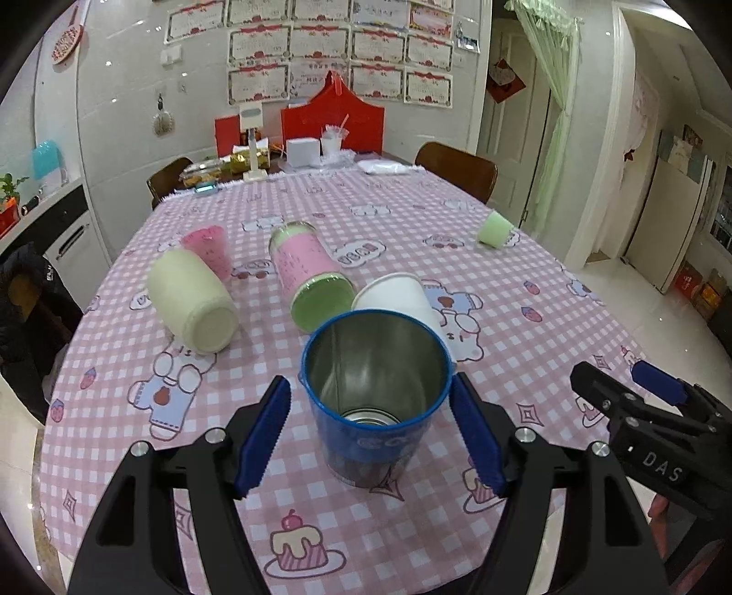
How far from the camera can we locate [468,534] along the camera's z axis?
13.9 cm

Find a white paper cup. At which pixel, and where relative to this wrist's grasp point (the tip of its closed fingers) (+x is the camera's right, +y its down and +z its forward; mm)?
(401, 298), offset (27, -42, 97)

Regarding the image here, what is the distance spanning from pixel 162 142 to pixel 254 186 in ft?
2.569

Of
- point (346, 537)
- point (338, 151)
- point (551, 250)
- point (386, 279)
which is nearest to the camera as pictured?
point (346, 537)

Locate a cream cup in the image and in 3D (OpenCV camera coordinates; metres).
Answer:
(193, 301), at (-0.153, -0.004, 0.211)

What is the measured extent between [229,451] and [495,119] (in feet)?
8.505

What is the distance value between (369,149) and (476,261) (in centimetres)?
88.9

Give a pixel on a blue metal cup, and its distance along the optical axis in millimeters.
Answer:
(376, 394), 171 millimeters

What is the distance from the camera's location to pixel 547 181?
1722 mm

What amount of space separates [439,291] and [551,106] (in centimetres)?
224.5

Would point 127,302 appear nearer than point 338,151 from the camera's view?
Yes

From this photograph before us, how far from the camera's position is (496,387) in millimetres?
239

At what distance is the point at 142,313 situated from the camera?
28.1 centimetres

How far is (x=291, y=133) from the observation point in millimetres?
933

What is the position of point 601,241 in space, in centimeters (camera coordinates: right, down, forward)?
(209.1, -58.0, 183.7)

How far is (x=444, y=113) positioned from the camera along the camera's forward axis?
1205 millimetres

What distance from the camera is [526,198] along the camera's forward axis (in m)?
1.964

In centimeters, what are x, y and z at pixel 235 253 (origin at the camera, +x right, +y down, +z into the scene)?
(-20.4, -8.2, 39.4)

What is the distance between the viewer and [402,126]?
1.205 meters

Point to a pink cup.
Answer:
(207, 250)

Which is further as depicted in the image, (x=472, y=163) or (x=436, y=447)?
(x=472, y=163)
